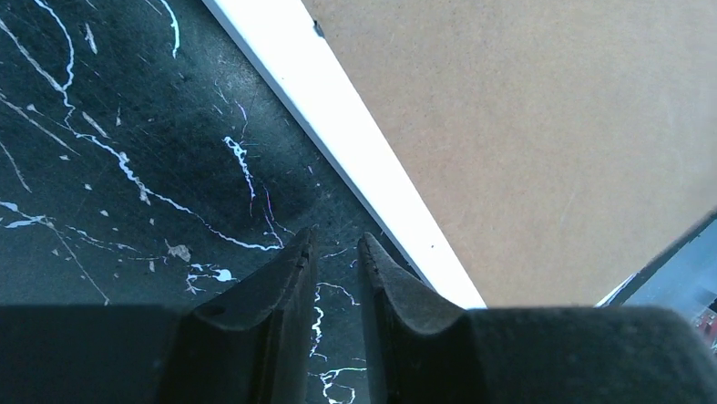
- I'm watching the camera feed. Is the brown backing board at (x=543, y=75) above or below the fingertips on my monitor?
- above
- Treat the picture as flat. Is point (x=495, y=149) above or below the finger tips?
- above
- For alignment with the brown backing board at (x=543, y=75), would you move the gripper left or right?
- right
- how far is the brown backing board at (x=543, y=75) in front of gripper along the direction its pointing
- 3.3 in
